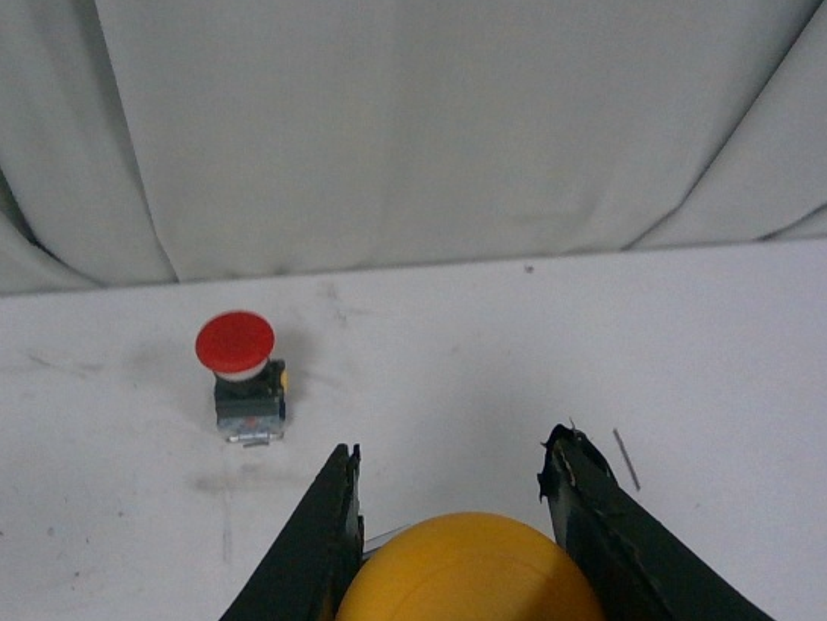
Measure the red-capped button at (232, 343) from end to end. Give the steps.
True size ≈ 3.8 cm
Edges: (196, 343), (273, 343)
Size in the image = 273 - 196 = 77 px
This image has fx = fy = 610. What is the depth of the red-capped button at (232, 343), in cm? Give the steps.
Distance from the camera = focal length × true size / size in the image = 610 × 3.8 / 77 = 30.1 cm
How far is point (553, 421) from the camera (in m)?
0.358
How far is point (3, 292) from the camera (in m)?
0.405
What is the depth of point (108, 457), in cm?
33.6
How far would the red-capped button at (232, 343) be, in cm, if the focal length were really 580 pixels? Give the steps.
Distance from the camera = focal length × true size / size in the image = 580 × 3.8 / 77 = 28.6 cm
